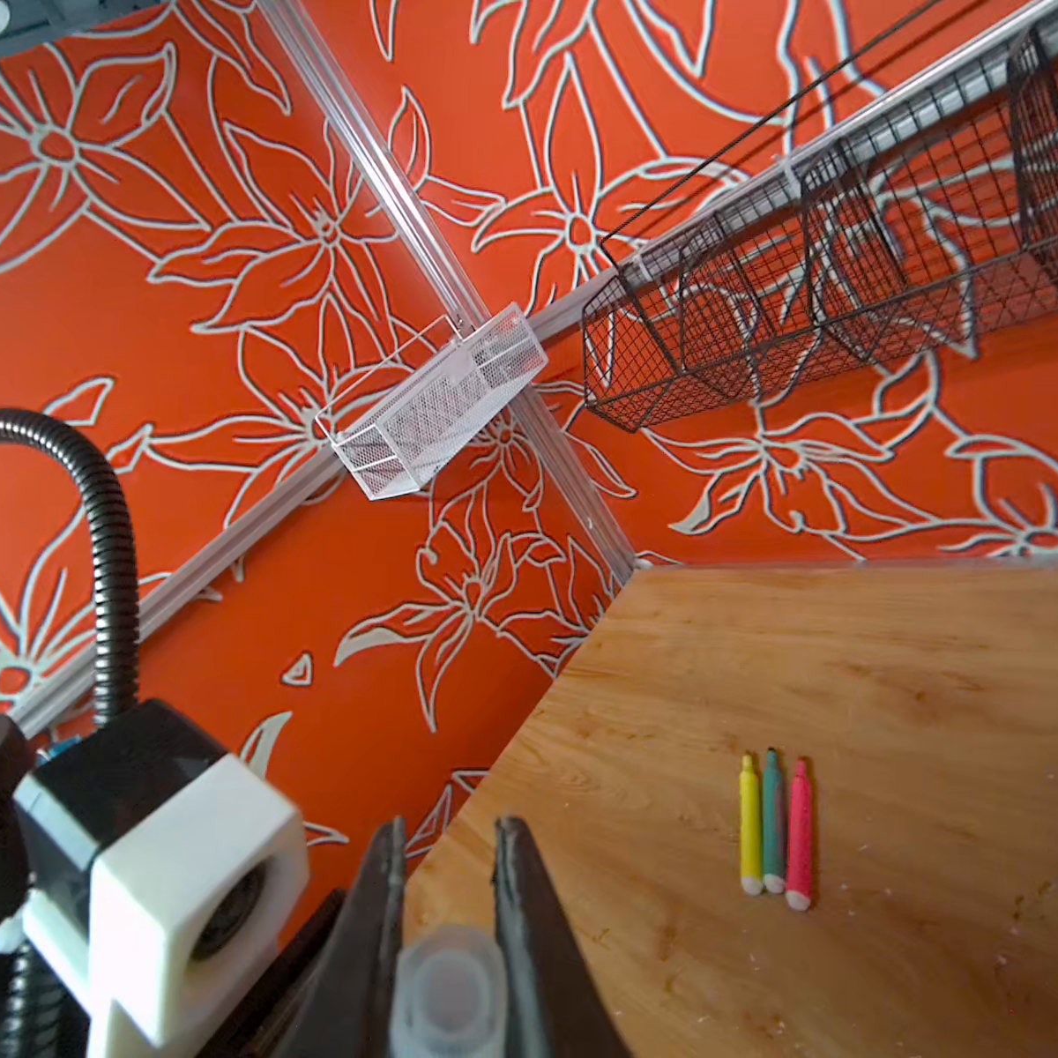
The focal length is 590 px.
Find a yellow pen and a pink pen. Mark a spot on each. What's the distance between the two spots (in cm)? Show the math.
Yellow pen: at (749, 777), depth ≈ 52.4 cm
Pink pen: at (802, 773), depth ≈ 50.0 cm
Difference in the image plane ≈ 3.5 cm
Depth difference = 52.4 - 50.0 = 2.4 cm
Straight-line distance = √(difference in the image plane² + depth difference²) = √(3.5² + 2.4²) = 4.2 cm
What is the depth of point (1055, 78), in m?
0.375
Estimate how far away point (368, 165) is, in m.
0.815
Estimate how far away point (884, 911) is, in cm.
40.0
